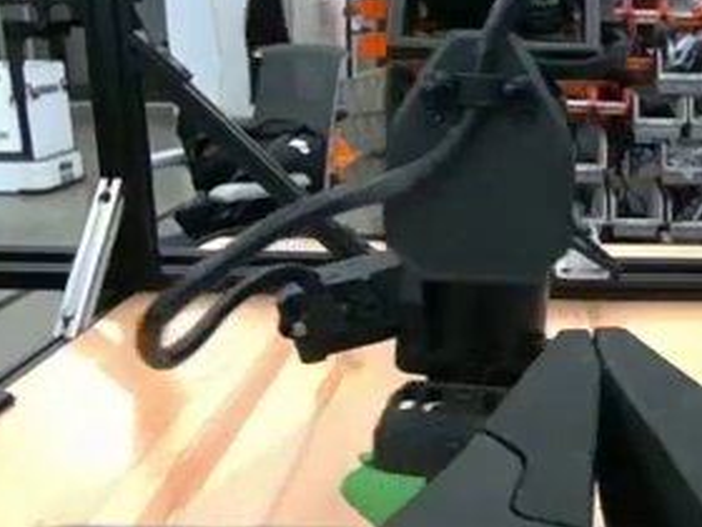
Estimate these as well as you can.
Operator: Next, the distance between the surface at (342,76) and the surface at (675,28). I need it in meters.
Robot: 0.94 m
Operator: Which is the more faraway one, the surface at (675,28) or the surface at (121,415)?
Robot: the surface at (675,28)
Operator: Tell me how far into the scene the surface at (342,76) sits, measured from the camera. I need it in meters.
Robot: 2.34 m
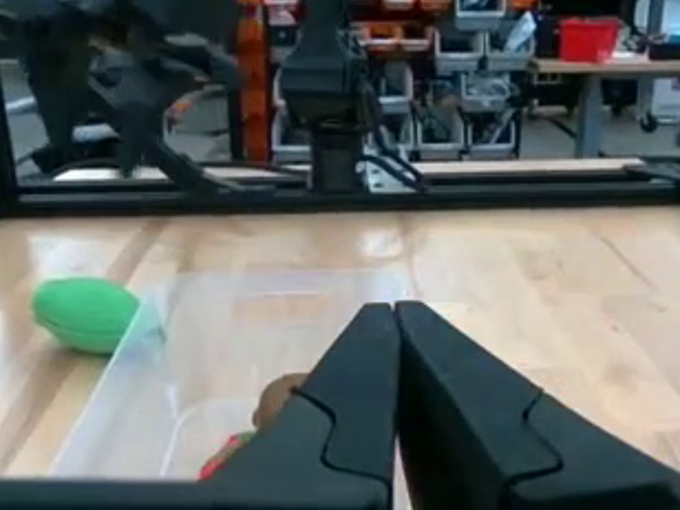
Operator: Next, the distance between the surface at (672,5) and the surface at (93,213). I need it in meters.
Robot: 3.42 m
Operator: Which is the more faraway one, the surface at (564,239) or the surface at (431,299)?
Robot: the surface at (564,239)
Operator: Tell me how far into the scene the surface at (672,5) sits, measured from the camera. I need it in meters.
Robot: 3.37 m
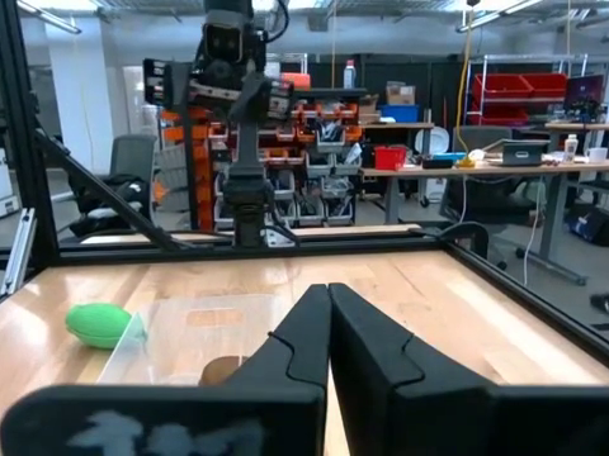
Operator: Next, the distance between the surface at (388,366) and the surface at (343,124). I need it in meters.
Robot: 2.27 m
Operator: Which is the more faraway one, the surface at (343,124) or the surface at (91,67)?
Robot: the surface at (91,67)
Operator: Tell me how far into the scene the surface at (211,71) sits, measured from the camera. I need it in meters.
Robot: 0.49 m
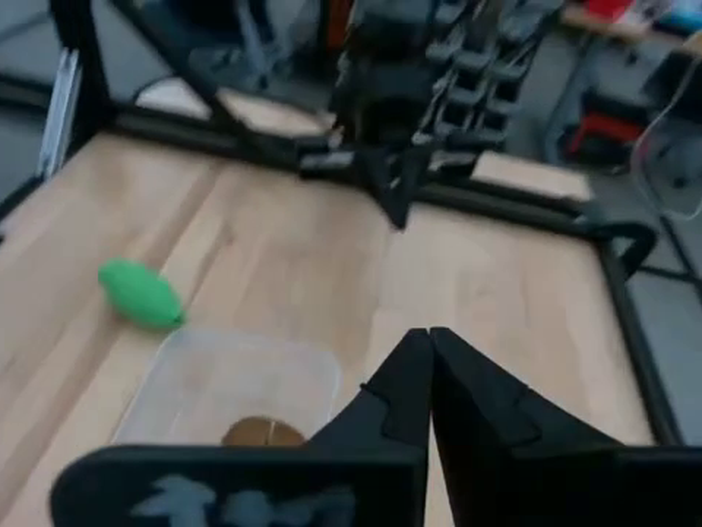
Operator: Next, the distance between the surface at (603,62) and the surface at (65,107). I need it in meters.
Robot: 3.35 m
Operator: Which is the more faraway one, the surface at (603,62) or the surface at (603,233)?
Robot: the surface at (603,62)
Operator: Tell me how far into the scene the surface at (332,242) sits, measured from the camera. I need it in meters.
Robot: 0.58 m
